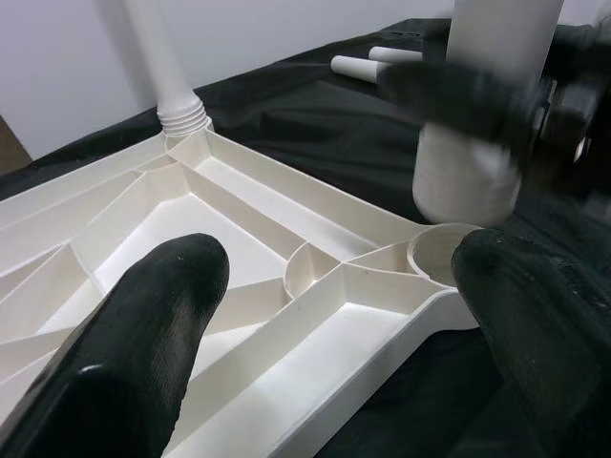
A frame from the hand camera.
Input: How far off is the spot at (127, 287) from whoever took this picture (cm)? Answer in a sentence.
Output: From the viewpoint of this photo, the spot at (127, 287) is 6.9 centimetres away.
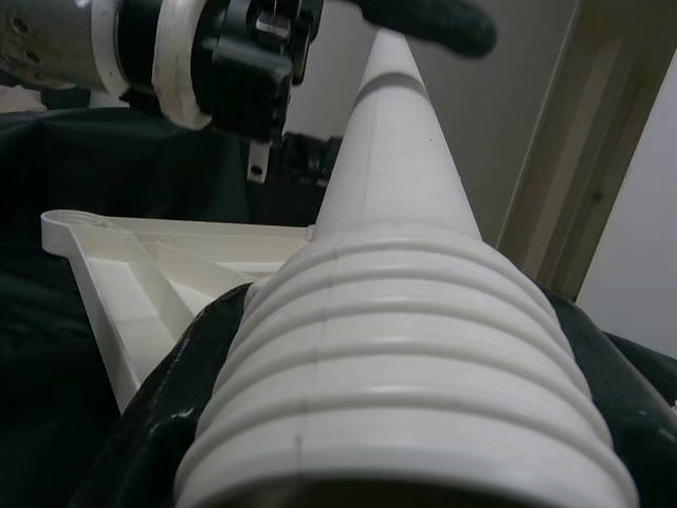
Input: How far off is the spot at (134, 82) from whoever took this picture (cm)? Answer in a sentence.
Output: From the viewpoint of this photo, the spot at (134, 82) is 16.2 centimetres away.
